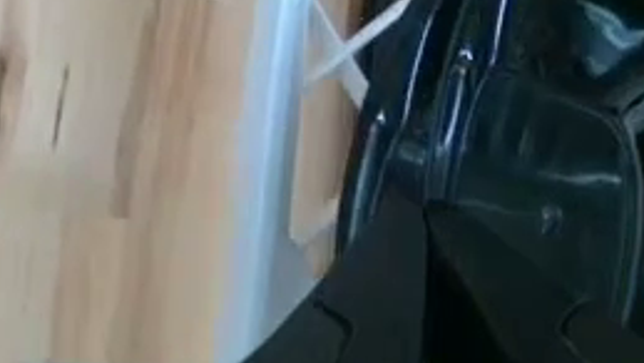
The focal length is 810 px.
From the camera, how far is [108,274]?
0.957 ft

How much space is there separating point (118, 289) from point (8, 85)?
81mm

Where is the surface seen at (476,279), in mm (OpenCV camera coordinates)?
(15, 10, 82)

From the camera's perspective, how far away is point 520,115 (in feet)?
0.426

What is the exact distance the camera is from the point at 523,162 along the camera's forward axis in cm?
12.9

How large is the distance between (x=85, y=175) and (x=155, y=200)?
1.09 inches

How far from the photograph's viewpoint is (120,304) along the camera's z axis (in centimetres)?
29.3

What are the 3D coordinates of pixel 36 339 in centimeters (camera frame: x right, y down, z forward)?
(-9.4, 5.1, 27.6)

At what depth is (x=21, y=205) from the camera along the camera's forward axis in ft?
0.904

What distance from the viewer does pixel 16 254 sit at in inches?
10.78

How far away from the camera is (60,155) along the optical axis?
11.18 inches

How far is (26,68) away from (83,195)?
4.8 centimetres

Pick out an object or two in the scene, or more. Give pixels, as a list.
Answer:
- glossy black plate (642, 150)

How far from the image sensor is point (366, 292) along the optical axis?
7.8cm
